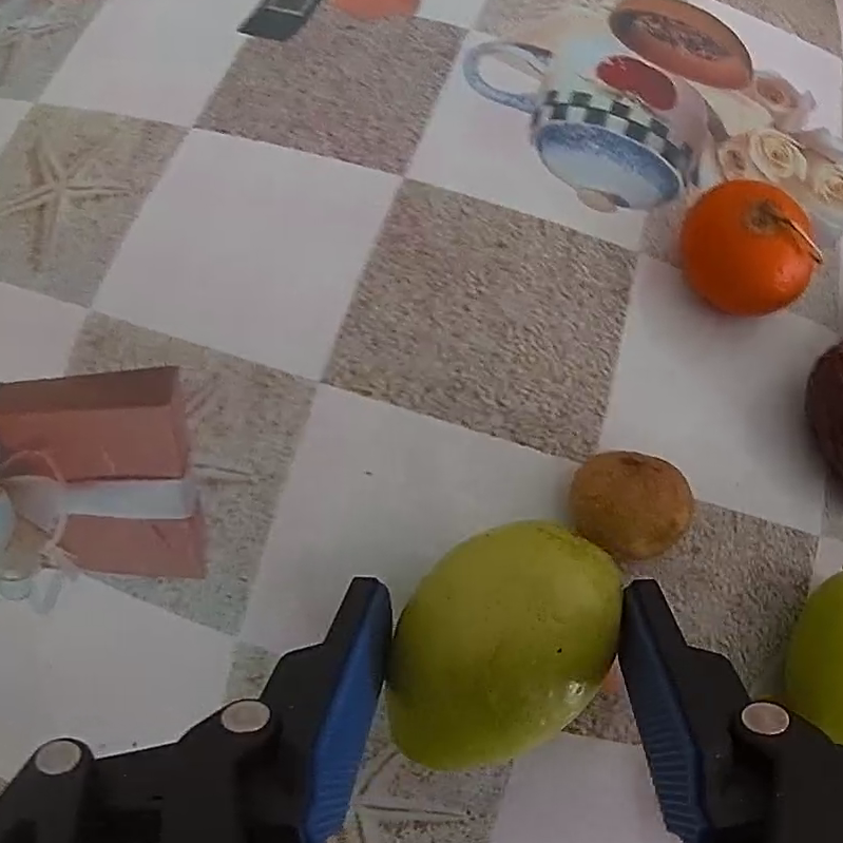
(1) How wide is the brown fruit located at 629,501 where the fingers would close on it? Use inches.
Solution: 1.1 inches.
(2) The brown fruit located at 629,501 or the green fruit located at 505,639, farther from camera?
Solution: The brown fruit.
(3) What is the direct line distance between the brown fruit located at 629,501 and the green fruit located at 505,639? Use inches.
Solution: 1.8 inches.
